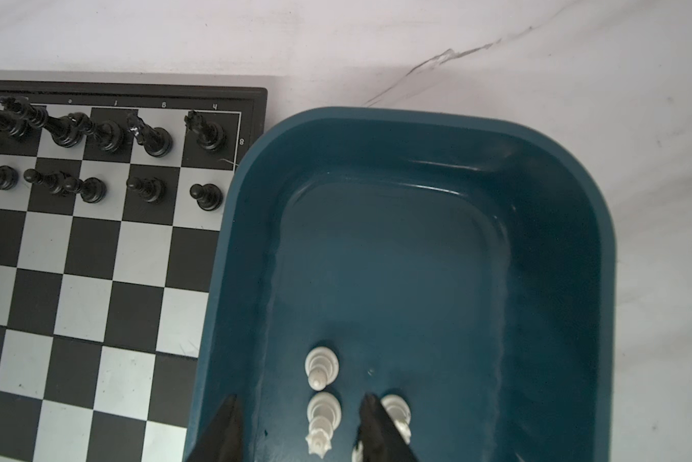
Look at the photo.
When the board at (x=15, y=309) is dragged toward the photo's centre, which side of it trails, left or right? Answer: left
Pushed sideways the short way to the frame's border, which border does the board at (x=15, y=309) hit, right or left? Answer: left
